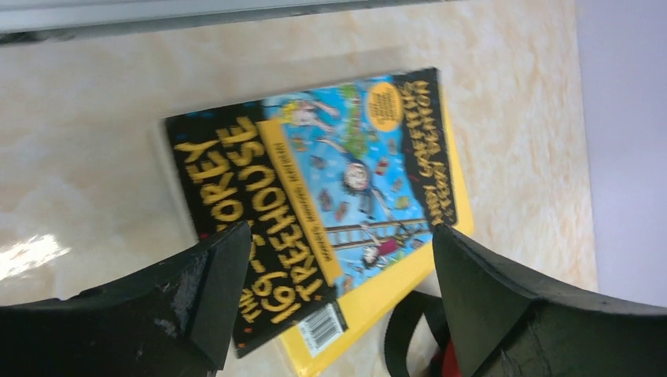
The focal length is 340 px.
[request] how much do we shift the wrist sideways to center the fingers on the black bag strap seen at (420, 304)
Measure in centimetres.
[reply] right: 6.7 centimetres
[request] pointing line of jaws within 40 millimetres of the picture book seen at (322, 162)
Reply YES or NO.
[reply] YES
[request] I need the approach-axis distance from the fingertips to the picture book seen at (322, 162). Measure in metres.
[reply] 0.057 metres
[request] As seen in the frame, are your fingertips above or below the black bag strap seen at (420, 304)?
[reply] above
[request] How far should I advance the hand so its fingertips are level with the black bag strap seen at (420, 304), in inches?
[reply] 1.0 inches
